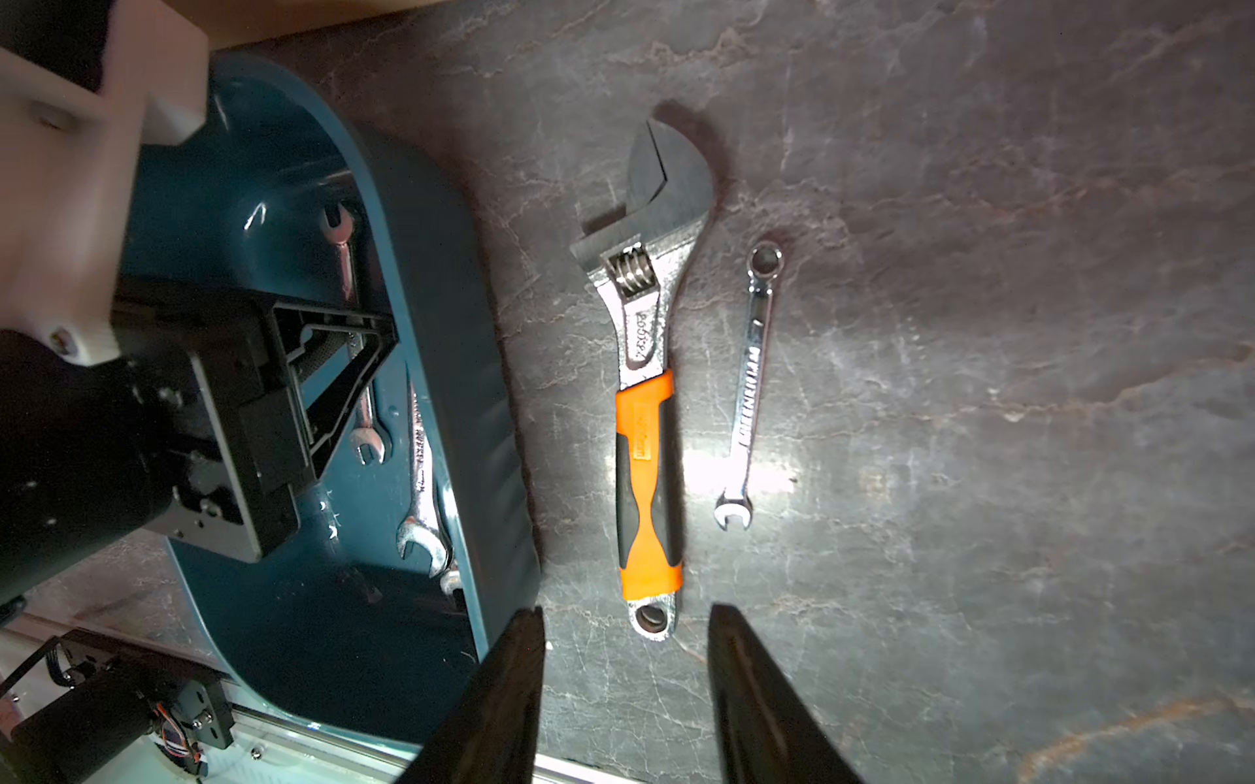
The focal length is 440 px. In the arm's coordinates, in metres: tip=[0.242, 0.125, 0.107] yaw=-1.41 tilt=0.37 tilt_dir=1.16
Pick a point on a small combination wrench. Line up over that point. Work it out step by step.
Small combination wrench: pixel (750, 387)
Spot straight below the gripper: (696, 451)
Gap right in the picture: about 0.020 m
Gap up in the picture: about 0.028 m
Picture right, in the arm's axes = (cos(yaw), sin(yaw)) = (cos(-1.41), sin(-1.41)) = (0.160, -0.987)
Picture up, in the arm's axes = (-sin(yaw), cos(yaw)) = (0.987, 0.160)
Move = gap right * picture right + gap up * picture up = 0.020 * (0.160, -0.987) + 0.028 * (0.987, 0.160) = (0.031, -0.015) m
Goal = tip + move = (0.242, 0.125) + (0.031, -0.015) = (0.273, 0.110) m
Distance to move = sqrt(0.031^2 + (-0.015)^2) = 0.034 m
Lined up to begin with (within 0.02 m)? 0.034 >= 0.02, so no
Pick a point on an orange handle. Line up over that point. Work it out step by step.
Orange handle: pixel (646, 435)
Spot straight below the gripper: (696, 451)
Gap right in the picture: about -0.018 m
Gap up in the picture: about 0.010 m
Picture right, in the arm's axes = (cos(yaw), sin(yaw)) = (cos(-1.41), sin(-1.41)) = (0.160, -0.987)
Picture up, in the arm's axes = (-sin(yaw), cos(yaw)) = (0.987, 0.160)
Move = gap right * picture right + gap up * picture up = -0.018 * (0.160, -0.987) + 0.010 * (0.987, 0.160) = (0.007, 0.019) m
Goal = tip + move = (0.242, 0.125) + (0.007, 0.019) = (0.249, 0.144) m
Distance to move = sqrt(0.007^2 + 0.019^2) = 0.02025 m
Lined up to begin with (within 0.02 m)? 0.02025 >= 0.02, so no
